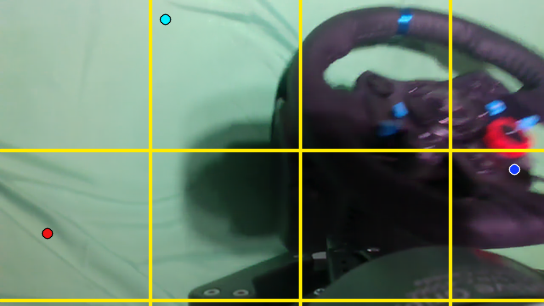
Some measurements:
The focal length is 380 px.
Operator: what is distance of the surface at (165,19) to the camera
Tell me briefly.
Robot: About 0.435m from the camera.
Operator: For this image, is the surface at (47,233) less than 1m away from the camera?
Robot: Yes
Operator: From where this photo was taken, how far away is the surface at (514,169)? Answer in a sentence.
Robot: It's roughly 0.320m from the lens.
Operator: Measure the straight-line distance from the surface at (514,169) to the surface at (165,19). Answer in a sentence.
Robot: It comes to 0.380m.
